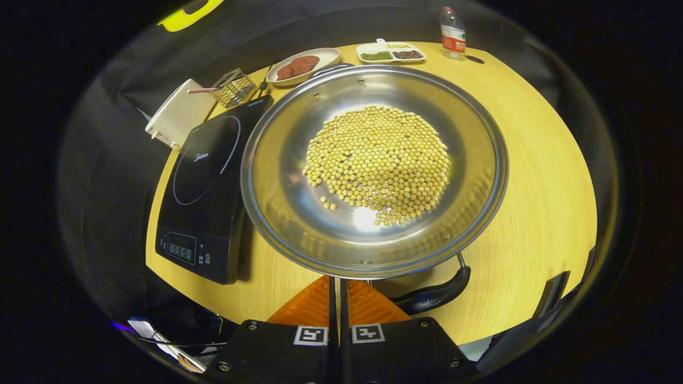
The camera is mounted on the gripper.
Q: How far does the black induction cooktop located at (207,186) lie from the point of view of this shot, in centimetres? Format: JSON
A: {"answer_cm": 23.6}
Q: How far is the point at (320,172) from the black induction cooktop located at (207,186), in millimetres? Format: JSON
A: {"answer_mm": 182}
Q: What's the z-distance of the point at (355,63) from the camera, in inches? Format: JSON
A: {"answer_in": 14.5}
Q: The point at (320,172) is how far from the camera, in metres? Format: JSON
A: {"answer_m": 0.216}
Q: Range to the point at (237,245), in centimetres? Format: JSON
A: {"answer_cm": 19.9}
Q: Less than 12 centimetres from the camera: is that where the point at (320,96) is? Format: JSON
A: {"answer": false}
